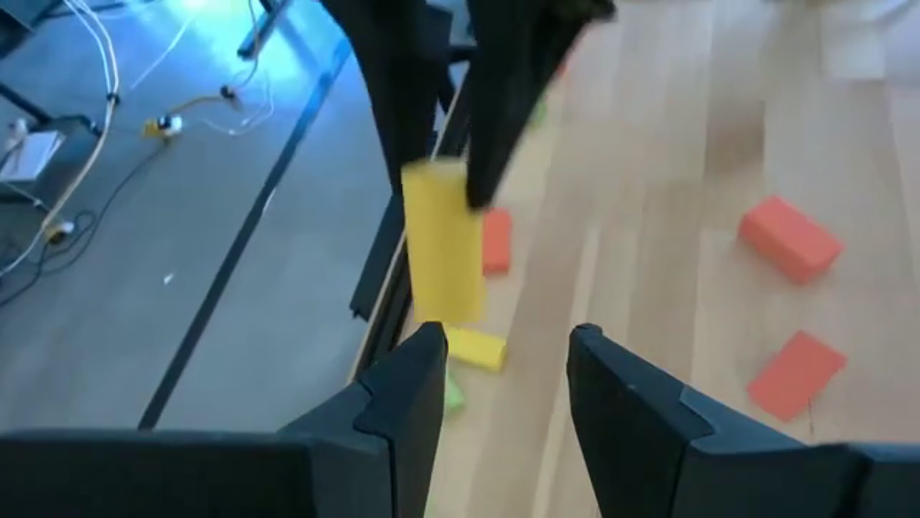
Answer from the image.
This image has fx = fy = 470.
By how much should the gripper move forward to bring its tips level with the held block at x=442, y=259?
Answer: 0.071 m.
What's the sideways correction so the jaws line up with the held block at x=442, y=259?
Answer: Left by 0.019 m.
